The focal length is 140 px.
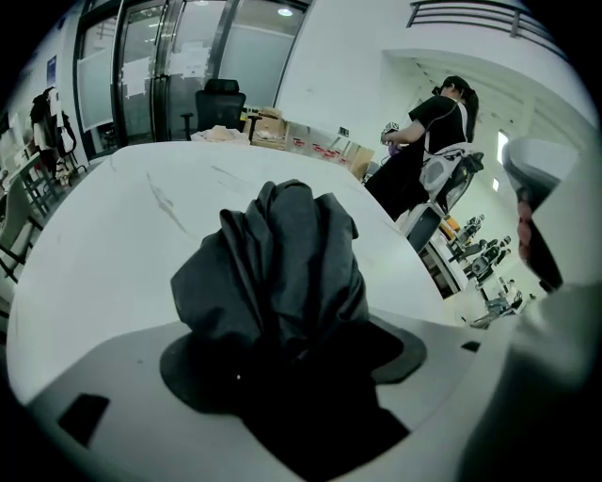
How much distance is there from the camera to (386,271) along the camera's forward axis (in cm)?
18.2

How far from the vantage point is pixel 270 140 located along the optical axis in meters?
1.368

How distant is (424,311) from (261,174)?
34.9 centimetres

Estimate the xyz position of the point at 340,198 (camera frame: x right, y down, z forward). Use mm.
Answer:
(84, -87, 283)

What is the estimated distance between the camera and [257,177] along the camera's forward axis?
236 millimetres

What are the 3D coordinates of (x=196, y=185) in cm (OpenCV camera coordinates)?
(-15.7, -8.1, 17.8)

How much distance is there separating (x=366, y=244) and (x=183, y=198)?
0.273 m

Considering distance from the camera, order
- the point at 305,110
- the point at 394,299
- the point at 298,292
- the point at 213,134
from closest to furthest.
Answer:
the point at 298,292 → the point at 394,299 → the point at 213,134 → the point at 305,110

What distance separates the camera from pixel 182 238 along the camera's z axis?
12.4 centimetres

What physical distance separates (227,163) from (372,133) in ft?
9.206

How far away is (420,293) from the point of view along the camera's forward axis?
0.174m

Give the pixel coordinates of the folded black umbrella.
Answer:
(283, 259)

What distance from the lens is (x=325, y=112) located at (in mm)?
1698

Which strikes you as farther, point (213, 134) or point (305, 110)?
point (305, 110)

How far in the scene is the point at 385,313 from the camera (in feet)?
0.449

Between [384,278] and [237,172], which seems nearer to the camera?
[384,278]

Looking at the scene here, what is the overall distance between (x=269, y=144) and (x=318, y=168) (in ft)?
4.311

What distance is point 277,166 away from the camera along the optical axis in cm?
29.0
